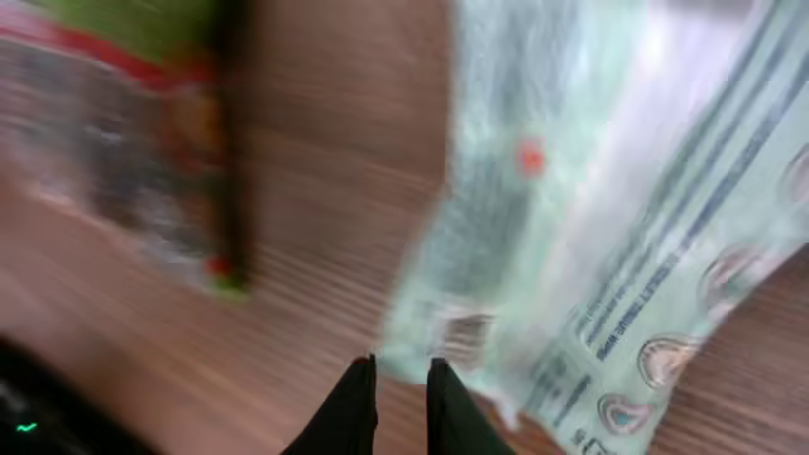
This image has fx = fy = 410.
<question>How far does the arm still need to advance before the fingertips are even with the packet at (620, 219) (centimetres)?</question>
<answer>1.9 centimetres</answer>
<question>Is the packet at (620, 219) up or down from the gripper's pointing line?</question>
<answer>Up</answer>
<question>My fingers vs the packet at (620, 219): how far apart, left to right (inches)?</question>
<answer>Right by 2.1 inches</answer>
